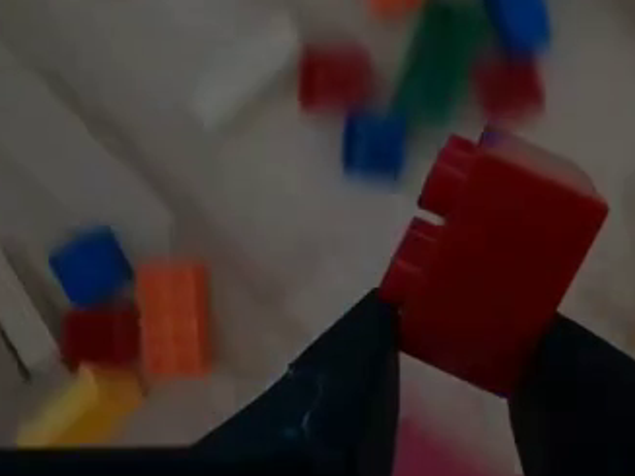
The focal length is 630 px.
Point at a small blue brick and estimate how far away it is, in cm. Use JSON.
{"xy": [90, 263], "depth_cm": 34.4}
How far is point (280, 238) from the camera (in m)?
0.357
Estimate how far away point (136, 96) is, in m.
0.357
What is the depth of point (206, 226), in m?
0.360
